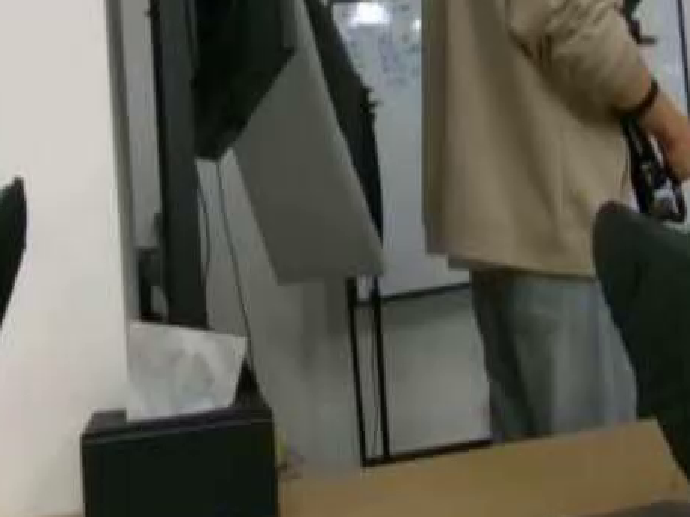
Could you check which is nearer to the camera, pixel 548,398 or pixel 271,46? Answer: pixel 271,46
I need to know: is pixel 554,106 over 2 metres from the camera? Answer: no
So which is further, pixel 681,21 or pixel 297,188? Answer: pixel 681,21
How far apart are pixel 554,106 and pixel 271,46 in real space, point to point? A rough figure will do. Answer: 0.7 metres
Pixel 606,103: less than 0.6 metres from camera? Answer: no
